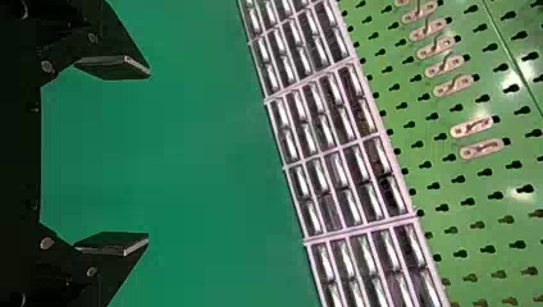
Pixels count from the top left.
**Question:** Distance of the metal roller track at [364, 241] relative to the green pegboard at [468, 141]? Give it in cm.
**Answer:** 32.1 centimeters

